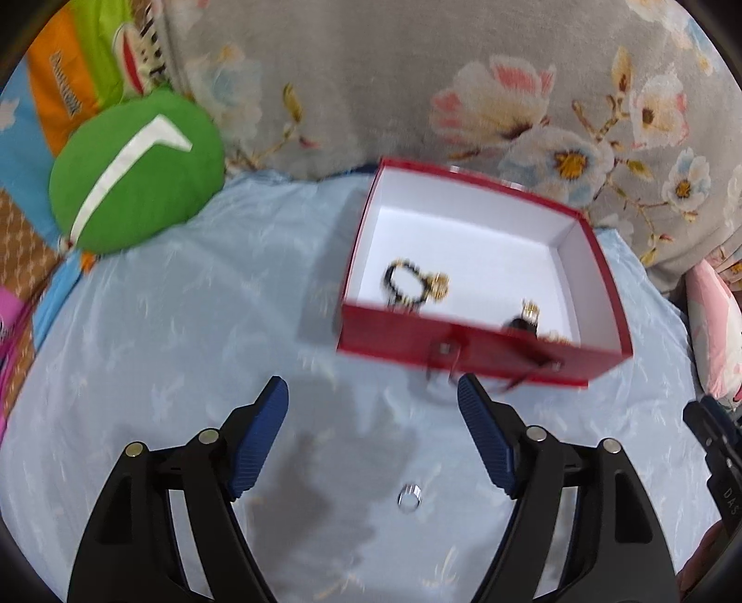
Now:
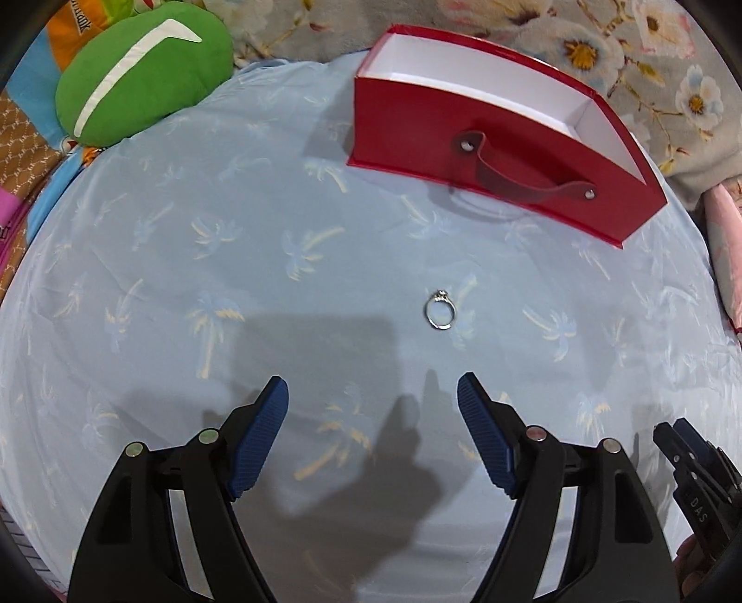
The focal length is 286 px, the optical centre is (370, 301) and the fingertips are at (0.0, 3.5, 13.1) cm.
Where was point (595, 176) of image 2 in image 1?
[562, 354]
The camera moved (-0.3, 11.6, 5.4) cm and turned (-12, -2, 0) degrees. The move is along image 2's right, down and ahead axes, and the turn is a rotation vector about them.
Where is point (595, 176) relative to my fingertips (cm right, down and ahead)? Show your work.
In image 1: (562, 354)
Lens distortion: too large to triangulate
Estimated depth ≈ 17.7 cm
Right of the camera ≈ 20.0 cm
Down from the camera ≈ -11.2 cm
From the fingertips = (right, down, depth) - fingertips = (20.0, -11.2, 17.7) - (0.0, 3.5, 13.1) = (20.0, -14.7, 4.6) cm
Would closing now pinch that exact spot? no
